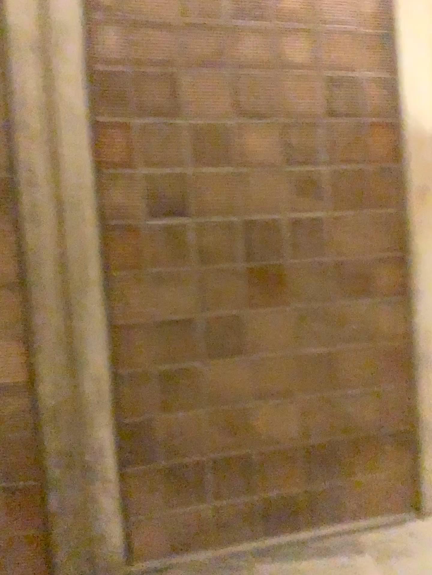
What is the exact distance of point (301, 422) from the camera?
270 cm

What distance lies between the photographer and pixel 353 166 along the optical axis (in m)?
2.72

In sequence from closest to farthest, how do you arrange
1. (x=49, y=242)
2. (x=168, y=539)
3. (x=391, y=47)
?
(x=49, y=242), (x=168, y=539), (x=391, y=47)

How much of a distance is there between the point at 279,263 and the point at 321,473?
48.1 inches

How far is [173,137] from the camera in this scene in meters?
2.49

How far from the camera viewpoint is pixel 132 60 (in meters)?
2.43

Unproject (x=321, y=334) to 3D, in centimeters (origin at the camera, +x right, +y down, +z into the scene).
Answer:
(59, 27, 271)

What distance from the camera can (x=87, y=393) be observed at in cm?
240

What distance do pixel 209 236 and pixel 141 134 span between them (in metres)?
0.61

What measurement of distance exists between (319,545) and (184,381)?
1.17 metres

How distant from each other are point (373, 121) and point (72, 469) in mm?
2471

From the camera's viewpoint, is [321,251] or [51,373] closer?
[51,373]

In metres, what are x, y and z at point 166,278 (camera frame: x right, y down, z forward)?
(-0.26, -0.04, 2.51)

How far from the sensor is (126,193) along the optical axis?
8.03 ft

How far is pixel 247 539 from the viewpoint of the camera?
2.65 m

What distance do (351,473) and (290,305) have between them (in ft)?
3.44

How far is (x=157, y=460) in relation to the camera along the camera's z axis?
2521 millimetres

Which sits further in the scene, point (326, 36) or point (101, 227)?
point (326, 36)

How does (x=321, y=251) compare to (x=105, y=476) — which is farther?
(x=321, y=251)

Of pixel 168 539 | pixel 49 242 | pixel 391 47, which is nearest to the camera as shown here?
pixel 49 242

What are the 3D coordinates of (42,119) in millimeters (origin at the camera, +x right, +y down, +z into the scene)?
(-836, -802, 2328)

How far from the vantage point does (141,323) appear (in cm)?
248

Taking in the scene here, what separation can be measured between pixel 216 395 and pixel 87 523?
35.4 inches
